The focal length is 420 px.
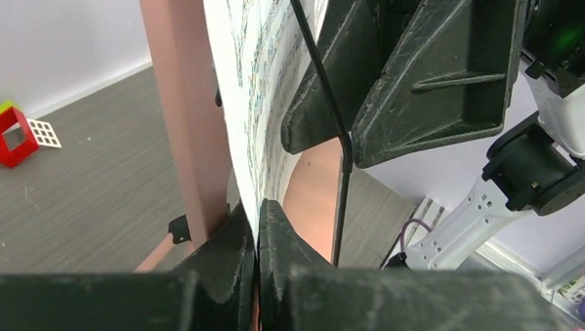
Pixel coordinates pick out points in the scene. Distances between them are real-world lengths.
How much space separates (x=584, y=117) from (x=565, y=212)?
0.527 meters

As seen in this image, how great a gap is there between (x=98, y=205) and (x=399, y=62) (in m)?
0.702

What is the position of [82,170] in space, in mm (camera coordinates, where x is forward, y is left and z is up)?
(768, 395, -9)

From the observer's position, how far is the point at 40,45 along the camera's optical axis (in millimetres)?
757

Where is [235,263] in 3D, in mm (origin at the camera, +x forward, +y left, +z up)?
(86, 12, -20)

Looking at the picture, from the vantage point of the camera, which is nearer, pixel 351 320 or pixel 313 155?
pixel 351 320

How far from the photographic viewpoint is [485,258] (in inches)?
36.12

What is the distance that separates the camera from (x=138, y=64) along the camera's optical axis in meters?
1.011

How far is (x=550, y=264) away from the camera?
0.908 meters

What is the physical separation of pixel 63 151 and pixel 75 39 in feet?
0.756

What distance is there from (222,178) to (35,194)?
2.407ft

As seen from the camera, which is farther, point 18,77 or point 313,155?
point 18,77

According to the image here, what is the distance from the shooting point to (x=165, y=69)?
8.7 cm

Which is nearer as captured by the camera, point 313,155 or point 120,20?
point 313,155

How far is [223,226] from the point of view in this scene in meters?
0.114

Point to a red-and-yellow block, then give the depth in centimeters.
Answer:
(10,133), 74.5 centimeters

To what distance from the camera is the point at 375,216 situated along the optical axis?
911 mm

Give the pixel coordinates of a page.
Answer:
(241,34)

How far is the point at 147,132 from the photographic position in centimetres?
87.7
